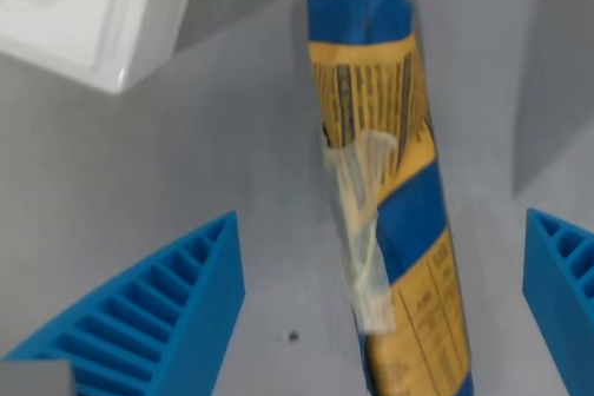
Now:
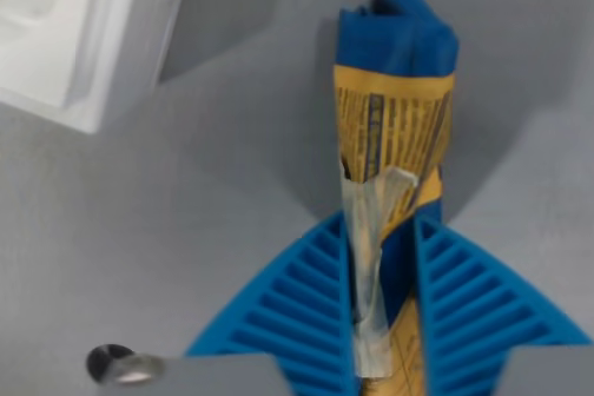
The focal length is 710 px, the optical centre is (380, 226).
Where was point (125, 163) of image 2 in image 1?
[142, 129]
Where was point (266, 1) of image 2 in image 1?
out of view
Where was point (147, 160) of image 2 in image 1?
[163, 127]
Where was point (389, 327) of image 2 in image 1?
[391, 284]
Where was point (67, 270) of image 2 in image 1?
[87, 231]
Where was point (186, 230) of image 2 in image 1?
[199, 193]
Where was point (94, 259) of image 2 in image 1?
[113, 221]
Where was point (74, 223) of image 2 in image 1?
[94, 186]
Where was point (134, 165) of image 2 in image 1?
[151, 131]
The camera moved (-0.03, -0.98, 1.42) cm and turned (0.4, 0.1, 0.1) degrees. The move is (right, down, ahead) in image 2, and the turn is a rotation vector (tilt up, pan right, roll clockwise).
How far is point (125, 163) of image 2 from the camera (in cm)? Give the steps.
Match in image 1: (142, 129)
Lens distortion: small
Without the rotation = (142, 129) rotated by (-0.4, -0.1, -0.1) degrees = (141, 134)
Parallax in y = 134 - 163 = -29 px
Pixels from centre = 134 - 226 = -92 px
Depth = (focal length · move down - pixels from centre · move ahead) / parallax = (710 · (-0.98) - (-92) · 1.42) / (-29) = (-695.8 - (-130.64)) / (-29) = -565.16 / (-29) = 19.5 cm
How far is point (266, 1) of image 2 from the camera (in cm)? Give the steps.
Match in image 1: out of view, so can't triangulate
Depth ≈ 17.9 cm
